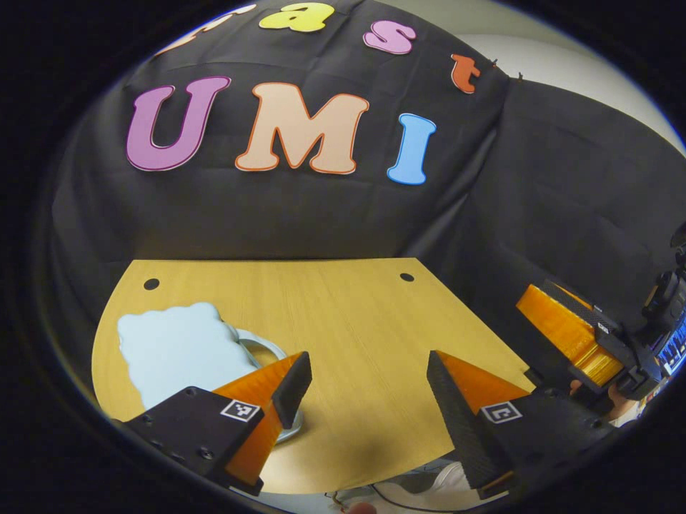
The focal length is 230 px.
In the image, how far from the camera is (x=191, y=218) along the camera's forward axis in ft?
1.871

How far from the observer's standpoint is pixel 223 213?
60.5 centimetres

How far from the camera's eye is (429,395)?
433 millimetres

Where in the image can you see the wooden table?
[344,313]

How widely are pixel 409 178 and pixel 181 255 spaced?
0.849 metres

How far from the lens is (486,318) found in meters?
0.932

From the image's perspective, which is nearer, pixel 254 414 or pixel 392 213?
pixel 254 414

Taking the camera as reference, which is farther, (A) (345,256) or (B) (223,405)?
(A) (345,256)

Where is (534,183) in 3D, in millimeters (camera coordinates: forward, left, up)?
(718, -858, 399)

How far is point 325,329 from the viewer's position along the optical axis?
590 millimetres

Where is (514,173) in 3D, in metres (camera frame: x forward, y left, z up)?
(0.723, -0.725, 0.427)

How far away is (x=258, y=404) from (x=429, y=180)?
890 millimetres

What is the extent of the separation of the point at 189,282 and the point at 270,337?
354 millimetres

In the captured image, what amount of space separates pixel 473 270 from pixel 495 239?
18.8 centimetres

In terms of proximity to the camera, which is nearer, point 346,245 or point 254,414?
point 254,414

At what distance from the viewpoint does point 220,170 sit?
1.692ft

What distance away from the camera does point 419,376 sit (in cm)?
49.0

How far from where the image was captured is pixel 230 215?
2.023 ft
